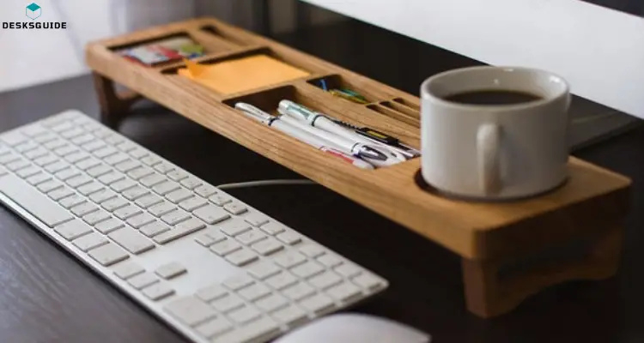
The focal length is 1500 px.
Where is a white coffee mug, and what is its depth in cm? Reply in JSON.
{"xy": [495, 135], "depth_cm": 85.7}
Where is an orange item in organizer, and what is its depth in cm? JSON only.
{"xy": [241, 74], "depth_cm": 114.3}
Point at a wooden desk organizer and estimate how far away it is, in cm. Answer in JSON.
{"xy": [391, 190], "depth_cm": 90.0}
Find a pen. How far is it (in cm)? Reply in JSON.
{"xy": [298, 133], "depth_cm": 101.1}
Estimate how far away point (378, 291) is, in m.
0.888
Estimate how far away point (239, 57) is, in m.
1.185
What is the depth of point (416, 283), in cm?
92.8
